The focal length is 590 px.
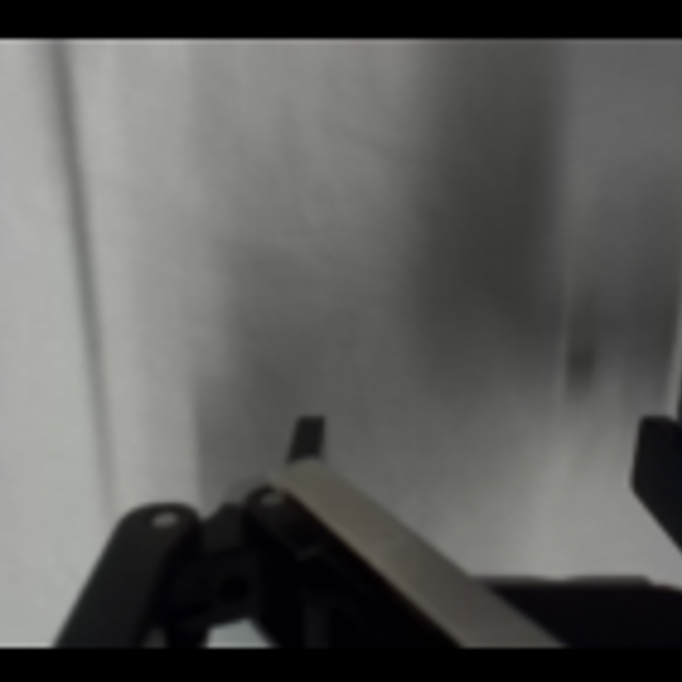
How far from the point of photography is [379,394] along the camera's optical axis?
0.638ft

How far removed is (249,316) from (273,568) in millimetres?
103

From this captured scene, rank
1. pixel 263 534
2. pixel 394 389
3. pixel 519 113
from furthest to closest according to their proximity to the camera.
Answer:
pixel 394 389 > pixel 519 113 > pixel 263 534

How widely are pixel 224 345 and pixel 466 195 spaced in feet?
0.298

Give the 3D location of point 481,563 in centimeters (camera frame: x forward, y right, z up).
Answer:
(20.5, 5.0, -8.0)

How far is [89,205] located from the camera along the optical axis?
0.613 feet

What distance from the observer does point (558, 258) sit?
0.181 meters

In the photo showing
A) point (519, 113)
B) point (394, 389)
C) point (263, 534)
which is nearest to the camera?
point (263, 534)

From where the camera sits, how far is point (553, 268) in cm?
18.2

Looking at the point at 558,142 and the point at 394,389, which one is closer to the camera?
the point at 558,142

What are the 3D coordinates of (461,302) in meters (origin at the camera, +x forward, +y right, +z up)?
(0.186, 0.039, 0.012)

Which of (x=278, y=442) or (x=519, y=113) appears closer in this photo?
(x=519, y=113)

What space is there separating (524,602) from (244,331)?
0.131 m

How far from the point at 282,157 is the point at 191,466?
0.356 ft

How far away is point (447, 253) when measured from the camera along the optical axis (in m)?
0.183

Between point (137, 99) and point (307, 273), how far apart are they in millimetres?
72

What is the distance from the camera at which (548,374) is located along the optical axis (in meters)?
0.190

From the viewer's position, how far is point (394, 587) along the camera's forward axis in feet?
0.259

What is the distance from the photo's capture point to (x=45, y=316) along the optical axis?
196mm

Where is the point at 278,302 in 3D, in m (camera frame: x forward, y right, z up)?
(0.190, -0.020, 0.012)

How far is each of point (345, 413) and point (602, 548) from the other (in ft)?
0.338

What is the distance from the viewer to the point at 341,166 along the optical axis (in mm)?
179

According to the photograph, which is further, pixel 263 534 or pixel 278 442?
pixel 278 442
